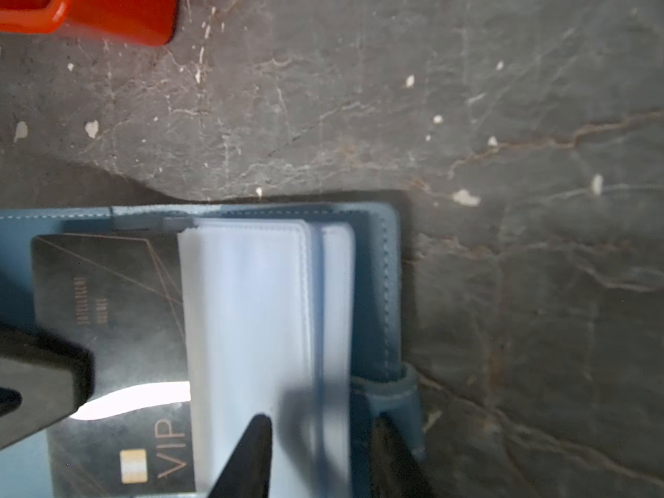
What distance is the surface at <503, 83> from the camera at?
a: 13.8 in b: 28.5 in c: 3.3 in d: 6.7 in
c

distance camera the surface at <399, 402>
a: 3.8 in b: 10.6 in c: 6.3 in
a

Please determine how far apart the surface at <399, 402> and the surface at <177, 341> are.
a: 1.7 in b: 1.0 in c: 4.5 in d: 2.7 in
d

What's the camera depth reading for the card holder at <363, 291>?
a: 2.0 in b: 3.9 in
b

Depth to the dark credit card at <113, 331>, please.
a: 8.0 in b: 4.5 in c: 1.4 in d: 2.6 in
b

